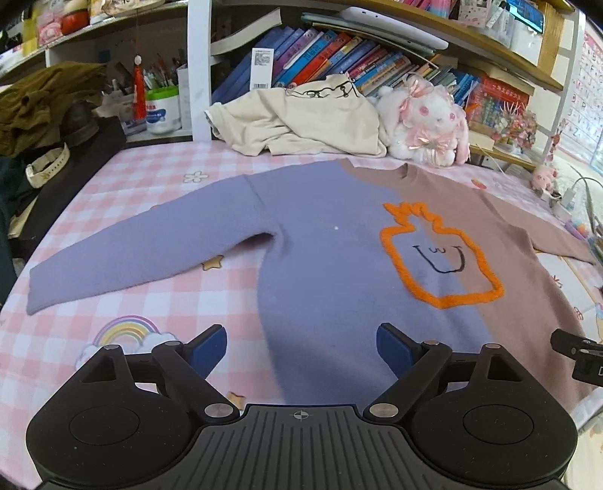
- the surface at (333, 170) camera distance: 40 cm
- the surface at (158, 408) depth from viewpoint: 6 cm
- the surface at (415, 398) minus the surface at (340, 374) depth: -13 cm
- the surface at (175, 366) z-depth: 8 cm
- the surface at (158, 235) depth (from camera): 28 cm
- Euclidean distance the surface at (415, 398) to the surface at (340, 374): 13 cm
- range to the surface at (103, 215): 31 cm
